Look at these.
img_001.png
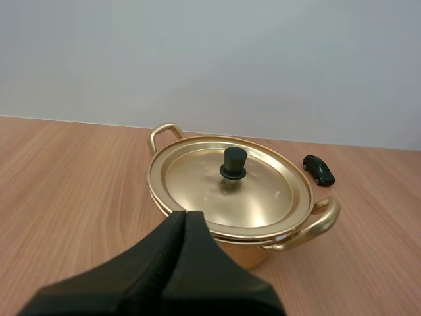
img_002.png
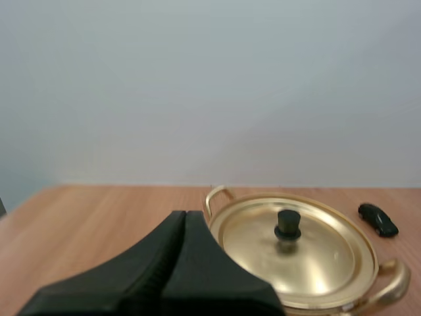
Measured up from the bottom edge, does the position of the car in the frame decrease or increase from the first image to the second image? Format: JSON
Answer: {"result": "decrease"}
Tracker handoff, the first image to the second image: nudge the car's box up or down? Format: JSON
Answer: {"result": "down"}
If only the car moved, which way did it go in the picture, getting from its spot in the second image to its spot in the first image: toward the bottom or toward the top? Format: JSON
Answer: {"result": "toward the top"}
